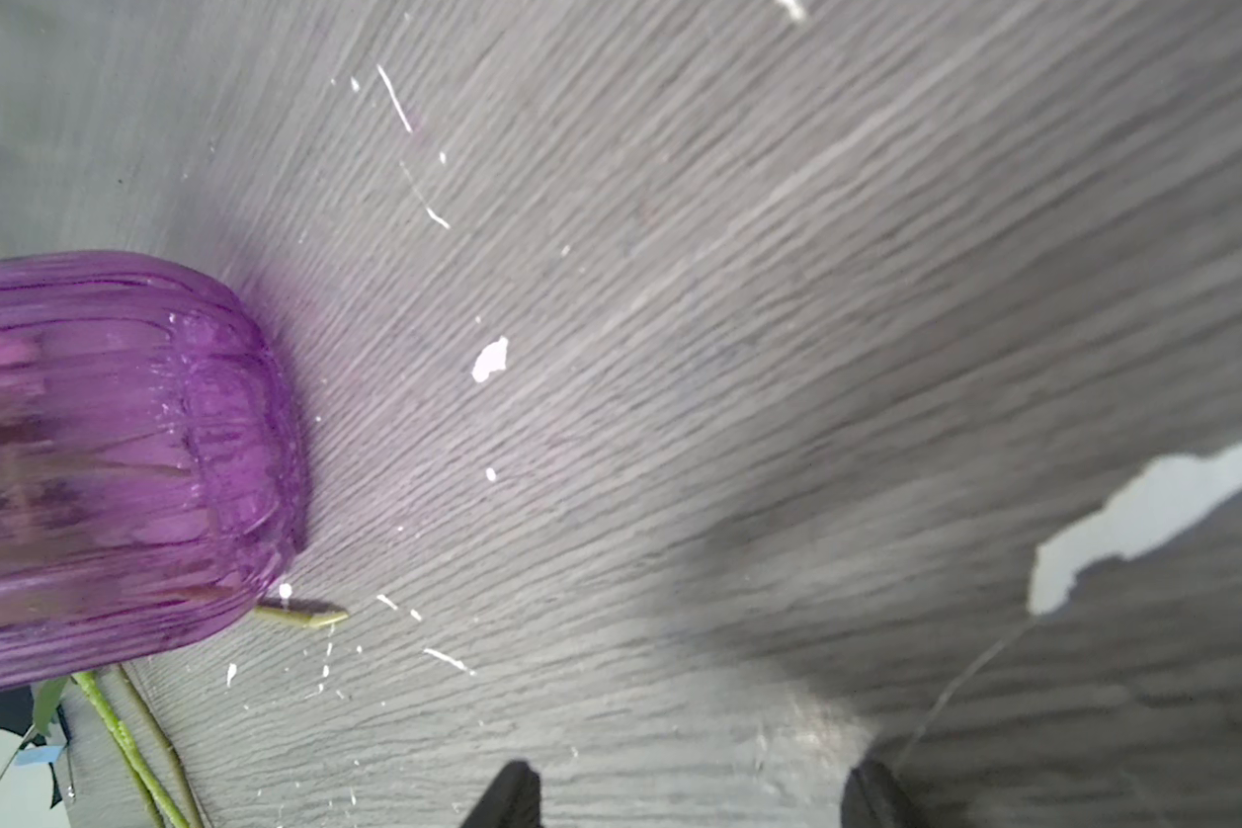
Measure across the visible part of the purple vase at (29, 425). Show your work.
Actual span ~ 8.9 cm
Endpoints: (12, 261), (55, 673)
Span in pixels = sqrt((55 - 12)**2 + (673 - 261)**2) = 414 px
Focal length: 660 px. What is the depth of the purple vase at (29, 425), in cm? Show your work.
Depth = focal length * actual span / span in pixels = 660 * 8.9 / 414 = 14.2 cm
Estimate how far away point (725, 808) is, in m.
0.11
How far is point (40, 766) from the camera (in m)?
0.60
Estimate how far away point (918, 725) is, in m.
0.09
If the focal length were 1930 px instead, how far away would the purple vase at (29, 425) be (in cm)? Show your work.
Depth = focal length * actual span / span in pixels = 1930 * 8.9 / 414 = 41.5 cm
